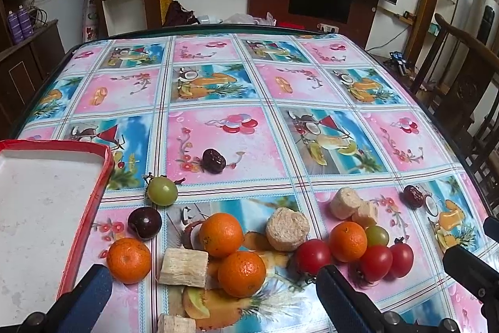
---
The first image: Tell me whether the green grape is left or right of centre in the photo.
left
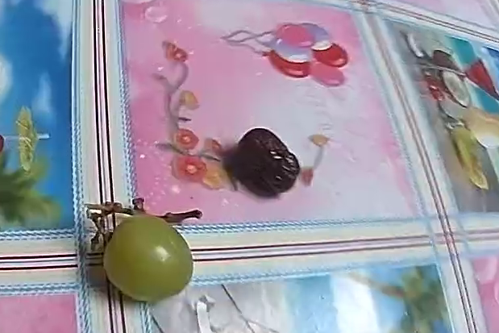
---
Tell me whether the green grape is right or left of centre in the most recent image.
left
